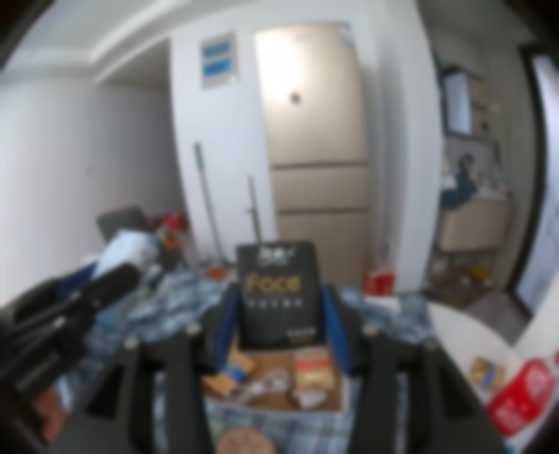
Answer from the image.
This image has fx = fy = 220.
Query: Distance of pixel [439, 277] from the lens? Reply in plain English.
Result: From where the picture was taken, pixel [439, 277] is about 149cm away.
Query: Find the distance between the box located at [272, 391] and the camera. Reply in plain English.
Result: In camera coordinates, the box located at [272, 391] has a depth of 28cm.
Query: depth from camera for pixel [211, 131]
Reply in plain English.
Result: Pixel [211, 131] is at a depth of 154cm.
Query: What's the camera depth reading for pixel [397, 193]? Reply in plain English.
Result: Pixel [397, 193] is at a depth of 122cm.
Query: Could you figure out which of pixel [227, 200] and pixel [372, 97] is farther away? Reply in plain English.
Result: Of the two, pixel [227, 200] and pixel [372, 97], the farther is pixel [227, 200].
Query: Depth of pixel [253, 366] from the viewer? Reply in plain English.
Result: The distance from the camera to pixel [253, 366] comes out to 32cm.
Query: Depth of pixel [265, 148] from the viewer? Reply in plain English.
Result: The estimated depth of pixel [265, 148] from the camera is 153cm.
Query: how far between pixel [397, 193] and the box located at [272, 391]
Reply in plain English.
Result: In the real scene, pixel [397, 193] and the box located at [272, 391] are separated by 133cm, point to point.
